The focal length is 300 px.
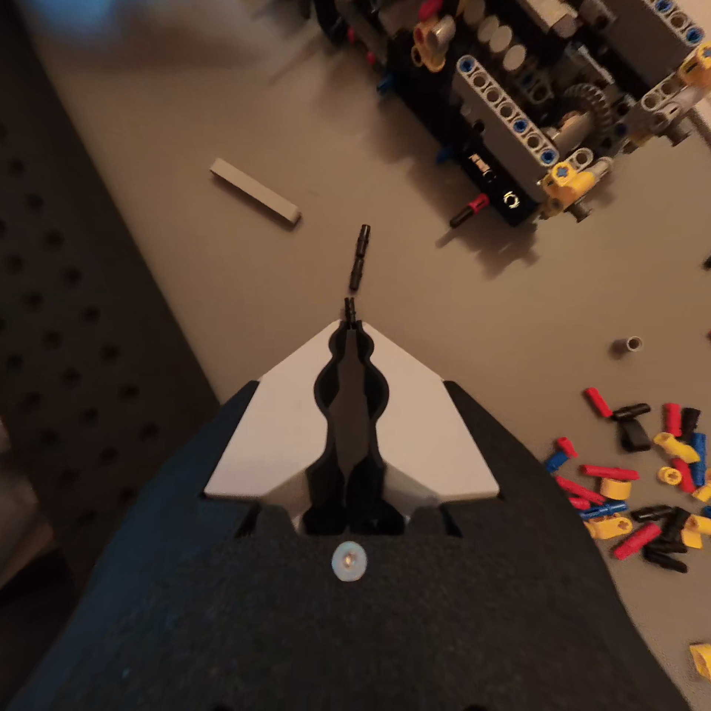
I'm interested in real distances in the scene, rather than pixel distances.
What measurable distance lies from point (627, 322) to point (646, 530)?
3.92 inches

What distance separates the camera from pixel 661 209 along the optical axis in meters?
0.148

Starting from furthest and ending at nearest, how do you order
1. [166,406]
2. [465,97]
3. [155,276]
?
[155,276]
[166,406]
[465,97]

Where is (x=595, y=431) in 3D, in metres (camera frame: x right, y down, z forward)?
(0.119, 0.038, 0.148)

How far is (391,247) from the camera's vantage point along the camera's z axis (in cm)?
15.8

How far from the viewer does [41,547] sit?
0.185 m

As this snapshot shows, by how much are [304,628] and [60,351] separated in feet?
0.583

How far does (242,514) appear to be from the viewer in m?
0.060

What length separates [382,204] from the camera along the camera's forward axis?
0.521 feet

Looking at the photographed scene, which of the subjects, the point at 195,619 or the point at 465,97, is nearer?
the point at 195,619

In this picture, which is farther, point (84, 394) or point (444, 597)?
point (84, 394)

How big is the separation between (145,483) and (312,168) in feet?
0.593

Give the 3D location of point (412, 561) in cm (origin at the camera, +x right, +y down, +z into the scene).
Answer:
(0.9, 3.4, 4.9)

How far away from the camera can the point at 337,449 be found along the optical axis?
0.514ft

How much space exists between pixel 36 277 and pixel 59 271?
0.012 meters

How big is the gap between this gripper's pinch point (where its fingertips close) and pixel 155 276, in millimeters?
115

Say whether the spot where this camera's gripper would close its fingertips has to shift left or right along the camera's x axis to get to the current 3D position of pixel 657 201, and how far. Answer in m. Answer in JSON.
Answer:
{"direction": "right", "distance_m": 0.151}

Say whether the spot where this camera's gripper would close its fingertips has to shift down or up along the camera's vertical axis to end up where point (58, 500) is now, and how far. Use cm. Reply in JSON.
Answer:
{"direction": "down", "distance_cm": 8.6}

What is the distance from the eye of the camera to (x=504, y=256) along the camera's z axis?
15.4cm

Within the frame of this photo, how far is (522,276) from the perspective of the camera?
15.3cm

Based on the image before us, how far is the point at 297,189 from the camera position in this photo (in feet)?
0.533

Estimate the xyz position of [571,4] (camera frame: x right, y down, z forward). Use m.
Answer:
(0.092, -0.150, 0.128)

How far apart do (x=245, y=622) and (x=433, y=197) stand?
0.176m

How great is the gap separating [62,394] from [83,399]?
0.011 metres

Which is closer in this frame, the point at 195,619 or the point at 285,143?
the point at 195,619

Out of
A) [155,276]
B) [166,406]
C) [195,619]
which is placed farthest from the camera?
[155,276]

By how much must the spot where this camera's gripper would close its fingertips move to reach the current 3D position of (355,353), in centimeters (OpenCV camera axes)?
(0.1, 1.4, 0.6)
